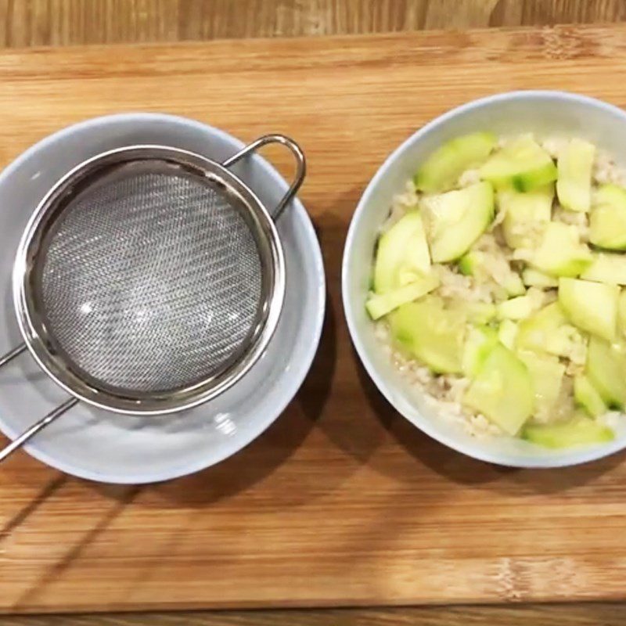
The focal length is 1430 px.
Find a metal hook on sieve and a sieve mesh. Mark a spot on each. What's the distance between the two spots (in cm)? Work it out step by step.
Metal hook on sieve: at (298, 165), depth: about 50.8 cm
Sieve mesh: at (150, 281), depth: about 51.9 cm
Gap across the image: about 6.7 cm
Depth gap = 51.9 - 50.8 = 1.1 cm
Total distance = sqrt(gap across the image^2 + depth gap^2) = sqrt(6.7^2 + 1.1^2) = 6.8 cm
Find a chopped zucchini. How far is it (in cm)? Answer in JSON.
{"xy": [569, 433], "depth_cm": 50.0}
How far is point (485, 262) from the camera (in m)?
0.506
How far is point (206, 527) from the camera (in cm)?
52.3
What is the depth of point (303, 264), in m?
0.509
